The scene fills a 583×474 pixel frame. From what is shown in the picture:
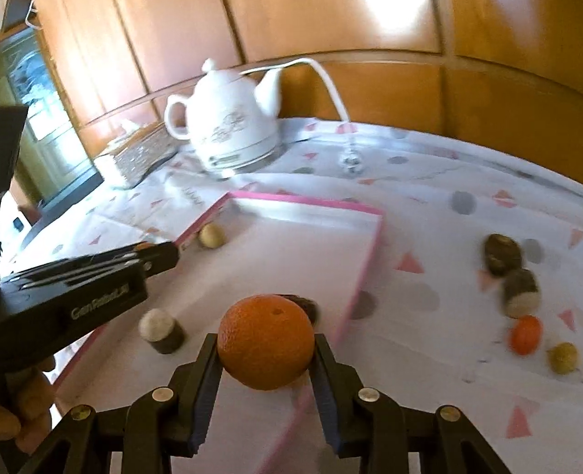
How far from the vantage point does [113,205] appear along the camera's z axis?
19.43 inches

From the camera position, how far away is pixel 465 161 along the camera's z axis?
363 millimetres

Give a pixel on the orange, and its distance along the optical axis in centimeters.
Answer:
(265,342), 9.2 centimeters

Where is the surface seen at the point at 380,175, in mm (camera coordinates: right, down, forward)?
(119, -83, 359)

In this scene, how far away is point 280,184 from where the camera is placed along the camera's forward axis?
36.5 centimetres

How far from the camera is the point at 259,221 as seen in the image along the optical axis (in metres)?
0.32

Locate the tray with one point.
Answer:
(367, 266)

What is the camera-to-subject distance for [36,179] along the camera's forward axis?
2.57 meters

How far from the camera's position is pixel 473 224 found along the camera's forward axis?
0.26m

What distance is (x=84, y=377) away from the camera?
0.588 ft

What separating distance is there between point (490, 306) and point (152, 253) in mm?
264

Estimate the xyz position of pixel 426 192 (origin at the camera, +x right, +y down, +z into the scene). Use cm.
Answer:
(15.6, -5.4, 29.8)

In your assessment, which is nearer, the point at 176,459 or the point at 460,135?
the point at 176,459

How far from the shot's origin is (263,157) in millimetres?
444

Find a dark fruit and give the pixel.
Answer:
(307, 305)

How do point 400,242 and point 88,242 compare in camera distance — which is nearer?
point 400,242

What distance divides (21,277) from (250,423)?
0.17m

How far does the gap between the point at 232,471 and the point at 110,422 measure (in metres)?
0.11

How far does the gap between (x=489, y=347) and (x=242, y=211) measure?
293 millimetres

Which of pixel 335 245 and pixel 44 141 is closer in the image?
pixel 335 245
